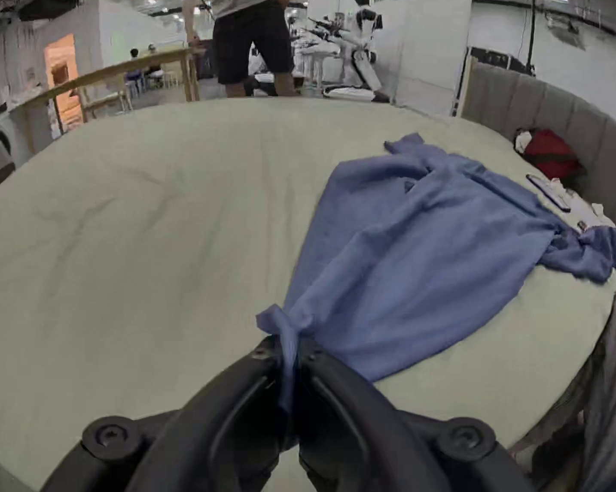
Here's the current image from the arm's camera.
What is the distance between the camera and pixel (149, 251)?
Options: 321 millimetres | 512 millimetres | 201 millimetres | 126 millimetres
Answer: 201 millimetres
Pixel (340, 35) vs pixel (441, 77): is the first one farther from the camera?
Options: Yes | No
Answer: No
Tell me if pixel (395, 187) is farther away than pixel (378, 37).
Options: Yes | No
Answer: No
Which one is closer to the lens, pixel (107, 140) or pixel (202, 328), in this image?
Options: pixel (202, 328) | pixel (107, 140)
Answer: pixel (202, 328)
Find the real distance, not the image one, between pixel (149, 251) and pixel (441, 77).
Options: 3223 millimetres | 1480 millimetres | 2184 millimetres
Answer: 3223 millimetres
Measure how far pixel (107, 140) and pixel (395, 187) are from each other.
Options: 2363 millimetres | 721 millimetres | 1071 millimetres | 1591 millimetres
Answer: 721 millimetres
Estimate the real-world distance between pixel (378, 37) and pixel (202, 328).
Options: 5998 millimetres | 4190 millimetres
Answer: 4190 millimetres
